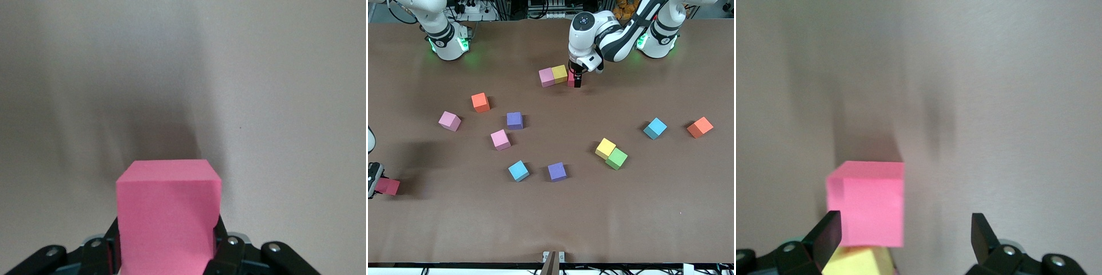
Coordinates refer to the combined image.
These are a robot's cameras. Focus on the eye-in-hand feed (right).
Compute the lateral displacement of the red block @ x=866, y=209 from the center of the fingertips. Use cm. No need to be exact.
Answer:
3 centimetres left
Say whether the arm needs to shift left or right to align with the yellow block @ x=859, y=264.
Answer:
left
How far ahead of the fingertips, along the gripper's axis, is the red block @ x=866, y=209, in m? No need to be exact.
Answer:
0.01 metres
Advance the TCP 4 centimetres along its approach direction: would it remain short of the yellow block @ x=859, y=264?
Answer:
no
